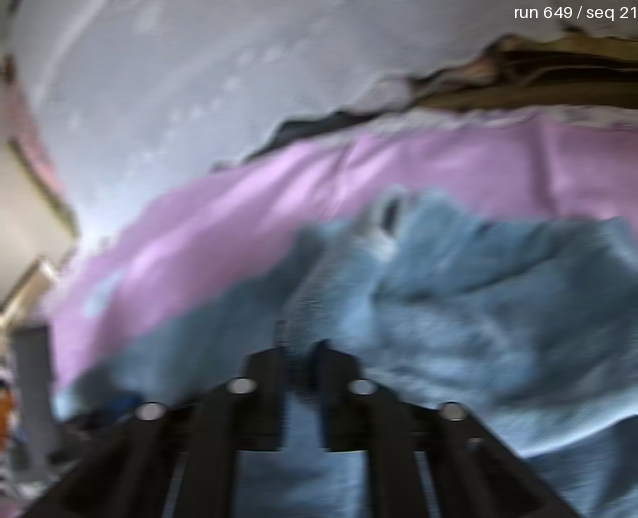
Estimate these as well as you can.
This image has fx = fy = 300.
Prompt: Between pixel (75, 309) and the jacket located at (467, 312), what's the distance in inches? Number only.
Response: 27.3

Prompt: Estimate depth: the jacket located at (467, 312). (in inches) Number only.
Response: 6.7

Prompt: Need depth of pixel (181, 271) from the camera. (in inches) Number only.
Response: 14.7

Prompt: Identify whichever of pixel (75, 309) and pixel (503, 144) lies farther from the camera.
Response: pixel (75, 309)

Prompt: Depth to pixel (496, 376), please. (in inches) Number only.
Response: 5.3

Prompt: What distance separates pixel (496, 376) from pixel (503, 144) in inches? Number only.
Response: 9.5

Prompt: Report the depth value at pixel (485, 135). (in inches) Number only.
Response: 10.6

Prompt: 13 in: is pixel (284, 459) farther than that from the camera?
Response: No.

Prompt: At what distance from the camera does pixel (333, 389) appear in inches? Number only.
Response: 3.3

